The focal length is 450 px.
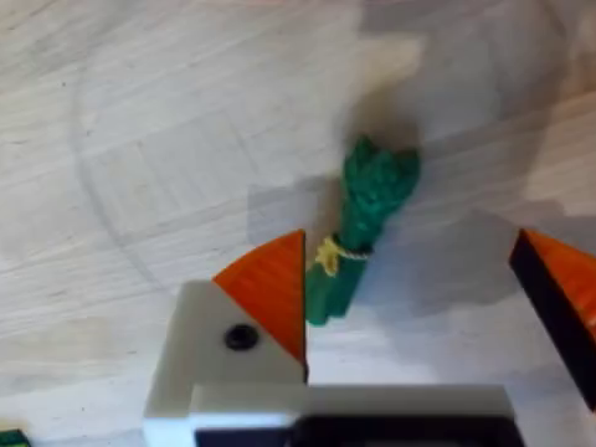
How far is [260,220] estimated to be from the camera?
241 mm

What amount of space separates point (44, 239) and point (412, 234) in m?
0.216

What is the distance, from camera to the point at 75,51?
0.748 ft

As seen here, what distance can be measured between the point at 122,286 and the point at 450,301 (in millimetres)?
191

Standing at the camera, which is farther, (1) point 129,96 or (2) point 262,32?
(1) point 129,96

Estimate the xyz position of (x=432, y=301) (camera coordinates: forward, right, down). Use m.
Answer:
(0.239, 0.072, 0.041)

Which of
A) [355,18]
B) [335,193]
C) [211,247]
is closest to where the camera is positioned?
[355,18]

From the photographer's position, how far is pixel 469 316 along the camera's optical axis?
0.238 metres

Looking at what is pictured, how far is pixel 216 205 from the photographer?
0.798ft

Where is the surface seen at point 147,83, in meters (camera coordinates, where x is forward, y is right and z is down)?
(0.227, -0.075, -0.070)

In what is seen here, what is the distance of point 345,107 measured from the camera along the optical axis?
21.2cm

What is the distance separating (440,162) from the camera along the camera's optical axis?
0.212m

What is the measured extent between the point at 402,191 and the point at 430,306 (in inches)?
2.88

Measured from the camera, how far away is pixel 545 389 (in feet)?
0.805

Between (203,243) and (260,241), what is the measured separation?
1.33 inches

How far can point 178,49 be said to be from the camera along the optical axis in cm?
21.7

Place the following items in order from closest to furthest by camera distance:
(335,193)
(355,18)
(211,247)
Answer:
(355,18), (335,193), (211,247)

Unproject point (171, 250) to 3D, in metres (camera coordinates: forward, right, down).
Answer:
(0.259, -0.072, 0.015)

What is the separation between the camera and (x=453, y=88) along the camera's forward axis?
20.0 centimetres

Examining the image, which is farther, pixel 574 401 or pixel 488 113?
pixel 574 401

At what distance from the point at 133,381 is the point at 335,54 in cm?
24.3

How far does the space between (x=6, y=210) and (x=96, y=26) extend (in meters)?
0.126

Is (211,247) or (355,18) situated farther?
(211,247)
